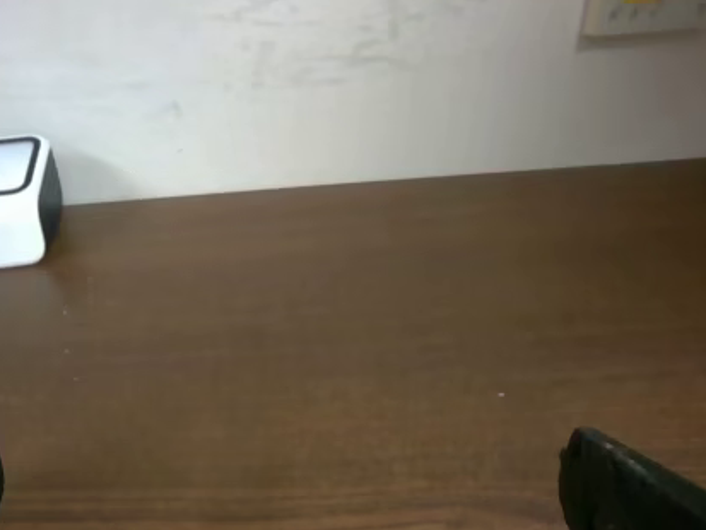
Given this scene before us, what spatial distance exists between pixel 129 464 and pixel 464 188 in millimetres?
452

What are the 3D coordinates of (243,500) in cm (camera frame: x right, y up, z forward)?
(-5.6, -12.0, 28.0)

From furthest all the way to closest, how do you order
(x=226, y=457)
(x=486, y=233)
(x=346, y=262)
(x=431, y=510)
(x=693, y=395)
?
(x=486, y=233)
(x=346, y=262)
(x=693, y=395)
(x=226, y=457)
(x=431, y=510)

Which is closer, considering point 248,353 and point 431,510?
point 431,510

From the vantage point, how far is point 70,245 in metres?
0.51

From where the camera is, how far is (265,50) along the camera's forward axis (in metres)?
0.55

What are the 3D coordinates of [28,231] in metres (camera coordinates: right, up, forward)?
(-0.291, 0.030, 0.462)

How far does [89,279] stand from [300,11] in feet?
1.07

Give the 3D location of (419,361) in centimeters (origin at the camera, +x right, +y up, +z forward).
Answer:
(4.2, -6.3, 37.5)

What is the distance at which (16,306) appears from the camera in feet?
1.39

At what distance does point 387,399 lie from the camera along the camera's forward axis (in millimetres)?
344

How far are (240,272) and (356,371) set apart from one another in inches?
6.17

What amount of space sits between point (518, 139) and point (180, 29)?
1.260 ft

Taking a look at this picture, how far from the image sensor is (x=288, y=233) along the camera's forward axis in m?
0.53

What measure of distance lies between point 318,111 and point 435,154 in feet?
0.47

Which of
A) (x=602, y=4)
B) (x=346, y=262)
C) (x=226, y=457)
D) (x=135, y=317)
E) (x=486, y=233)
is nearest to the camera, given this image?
(x=226, y=457)

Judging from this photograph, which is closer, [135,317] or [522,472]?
[522,472]

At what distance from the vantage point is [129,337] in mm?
392

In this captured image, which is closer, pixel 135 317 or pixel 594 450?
pixel 594 450

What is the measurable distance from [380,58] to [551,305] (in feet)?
0.99

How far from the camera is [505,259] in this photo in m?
0.49

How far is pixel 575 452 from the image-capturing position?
97 millimetres

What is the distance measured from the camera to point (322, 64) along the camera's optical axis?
567 millimetres
